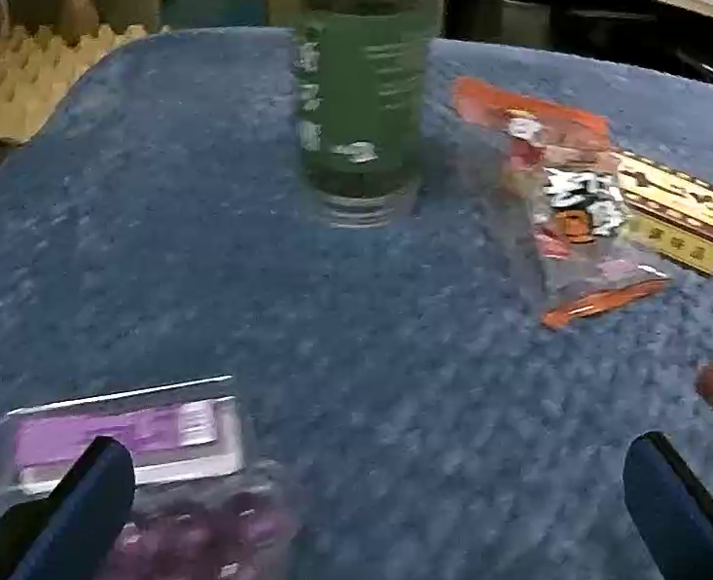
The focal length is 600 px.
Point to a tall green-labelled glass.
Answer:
[365,73]

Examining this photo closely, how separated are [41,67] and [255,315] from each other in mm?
562

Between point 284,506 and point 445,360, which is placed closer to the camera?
point 284,506

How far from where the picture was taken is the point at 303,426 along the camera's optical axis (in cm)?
18.1

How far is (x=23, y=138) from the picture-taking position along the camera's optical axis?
505 mm

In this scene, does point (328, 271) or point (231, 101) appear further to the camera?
point (231, 101)

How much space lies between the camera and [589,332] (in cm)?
22.2

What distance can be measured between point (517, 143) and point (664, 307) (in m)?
0.095

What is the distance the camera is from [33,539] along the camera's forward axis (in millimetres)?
73

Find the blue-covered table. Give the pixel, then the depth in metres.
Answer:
(375, 336), 0.213 metres

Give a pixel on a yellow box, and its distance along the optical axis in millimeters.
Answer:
(672, 214), 253 millimeters

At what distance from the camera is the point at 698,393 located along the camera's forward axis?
7.75 inches

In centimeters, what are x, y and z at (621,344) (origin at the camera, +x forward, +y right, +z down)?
(21.6, 10.2, 2.1)

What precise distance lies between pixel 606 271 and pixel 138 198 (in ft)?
0.691

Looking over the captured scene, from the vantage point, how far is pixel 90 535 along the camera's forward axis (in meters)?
0.088

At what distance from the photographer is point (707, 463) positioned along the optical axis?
172 mm

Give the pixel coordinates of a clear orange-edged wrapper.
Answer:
(569, 209)

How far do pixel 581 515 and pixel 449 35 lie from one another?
0.855 metres

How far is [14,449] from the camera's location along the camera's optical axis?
15.4 cm

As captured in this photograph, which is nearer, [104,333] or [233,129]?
[104,333]

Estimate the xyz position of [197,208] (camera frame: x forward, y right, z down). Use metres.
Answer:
(0.265, -0.072, -0.037)
